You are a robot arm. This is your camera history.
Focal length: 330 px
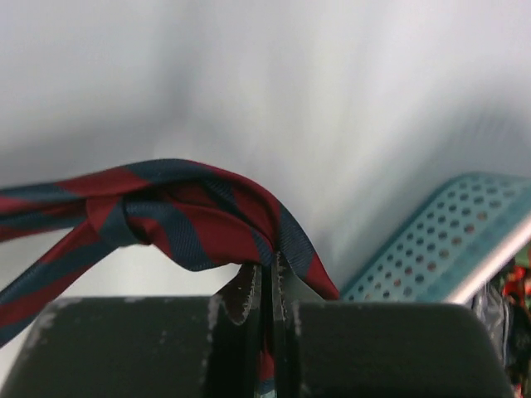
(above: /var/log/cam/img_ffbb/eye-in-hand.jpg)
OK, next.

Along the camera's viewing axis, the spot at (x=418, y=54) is 243 millimeters out.
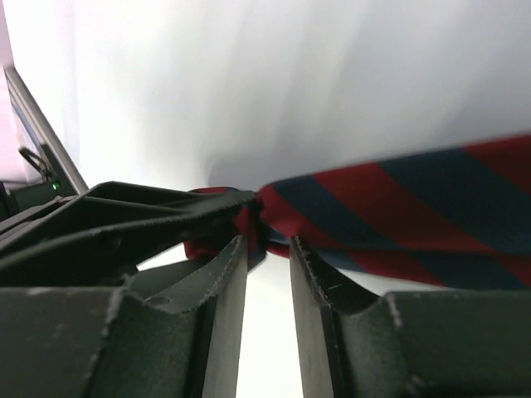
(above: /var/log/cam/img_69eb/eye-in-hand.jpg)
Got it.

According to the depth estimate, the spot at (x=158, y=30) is 205 millimeters from the camera.
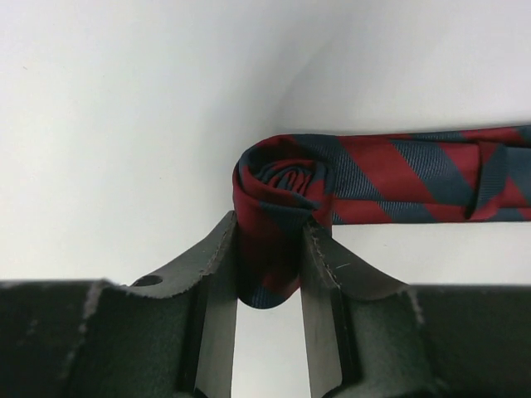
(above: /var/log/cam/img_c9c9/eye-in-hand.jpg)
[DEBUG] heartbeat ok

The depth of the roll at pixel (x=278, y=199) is 140 millimeters.
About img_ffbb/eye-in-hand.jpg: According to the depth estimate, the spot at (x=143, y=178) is 156 millimeters from the camera.
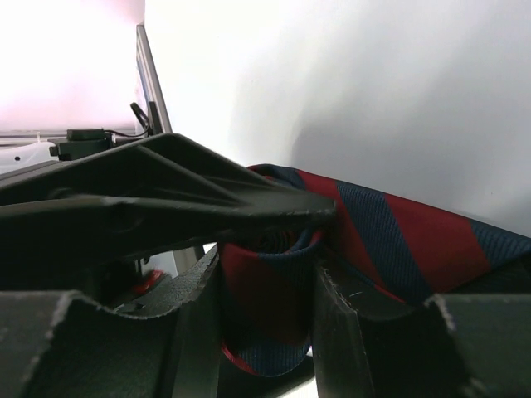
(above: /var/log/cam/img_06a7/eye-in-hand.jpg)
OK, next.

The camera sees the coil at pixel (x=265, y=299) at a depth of 114 millimeters.
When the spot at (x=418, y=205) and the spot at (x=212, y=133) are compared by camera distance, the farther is the spot at (x=212, y=133).
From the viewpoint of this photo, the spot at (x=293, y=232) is 123 millimeters away.
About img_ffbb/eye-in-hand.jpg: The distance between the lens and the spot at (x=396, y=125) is 262 millimeters.
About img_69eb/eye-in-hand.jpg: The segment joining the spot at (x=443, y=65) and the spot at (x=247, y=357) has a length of 226 millimeters.
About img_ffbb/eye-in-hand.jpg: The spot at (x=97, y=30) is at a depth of 178 millimeters.
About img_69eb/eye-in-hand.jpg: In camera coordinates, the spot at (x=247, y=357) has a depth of 245 millimeters.
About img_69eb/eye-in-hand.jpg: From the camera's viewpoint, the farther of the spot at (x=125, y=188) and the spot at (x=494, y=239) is the spot at (x=125, y=188).
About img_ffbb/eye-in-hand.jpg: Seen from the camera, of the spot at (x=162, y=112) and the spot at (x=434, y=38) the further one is the spot at (x=434, y=38).
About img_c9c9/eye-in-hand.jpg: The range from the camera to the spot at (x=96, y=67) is 174 millimeters.
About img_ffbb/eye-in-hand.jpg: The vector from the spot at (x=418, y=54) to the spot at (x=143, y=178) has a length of 219 millimeters.
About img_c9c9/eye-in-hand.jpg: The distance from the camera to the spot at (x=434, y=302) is 36 millimeters.
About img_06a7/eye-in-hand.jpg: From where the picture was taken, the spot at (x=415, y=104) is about 116 millimeters away.
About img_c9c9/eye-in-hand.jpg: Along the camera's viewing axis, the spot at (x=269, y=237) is 134 millimeters out.
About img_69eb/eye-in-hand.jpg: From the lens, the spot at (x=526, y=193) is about 89 millimeters away.
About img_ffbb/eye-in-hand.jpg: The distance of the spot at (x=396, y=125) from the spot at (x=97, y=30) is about 216 millimeters.
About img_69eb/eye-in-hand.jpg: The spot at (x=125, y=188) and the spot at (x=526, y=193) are 161 millimeters apart.
